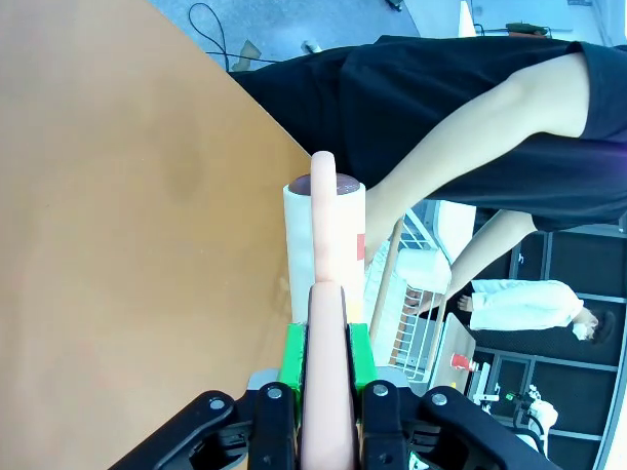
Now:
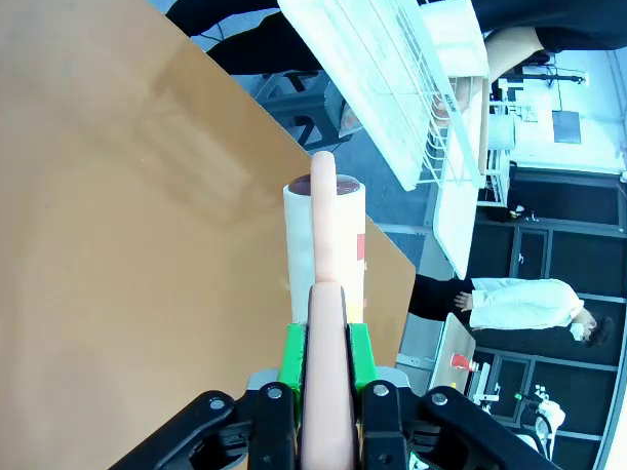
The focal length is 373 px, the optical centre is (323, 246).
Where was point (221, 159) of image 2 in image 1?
[220, 159]
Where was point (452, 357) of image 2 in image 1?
[451, 357]
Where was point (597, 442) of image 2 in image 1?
[597, 442]
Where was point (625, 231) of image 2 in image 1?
[625, 231]
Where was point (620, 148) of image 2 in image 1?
hidden
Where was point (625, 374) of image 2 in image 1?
[625, 373]
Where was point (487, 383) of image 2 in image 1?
[487, 383]
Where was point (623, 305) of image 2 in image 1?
[623, 305]
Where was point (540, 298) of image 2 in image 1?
[539, 298]
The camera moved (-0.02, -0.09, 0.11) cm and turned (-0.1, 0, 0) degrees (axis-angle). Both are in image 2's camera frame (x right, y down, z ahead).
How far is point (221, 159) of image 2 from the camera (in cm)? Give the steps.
In image 1: (220, 159)
Lens distortion: small
Without the rotation = (220, 159) rotated by (0.1, 0, 0) degrees = (220, 158)
Shift in x = 220 - 221 = -1 px, too small to triangulate
Depth by eye ~ 45.5 cm
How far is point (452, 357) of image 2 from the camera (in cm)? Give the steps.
In image 1: (451, 357)
Lens distortion: too large to triangulate
Depth by eye ~ 203.2 cm
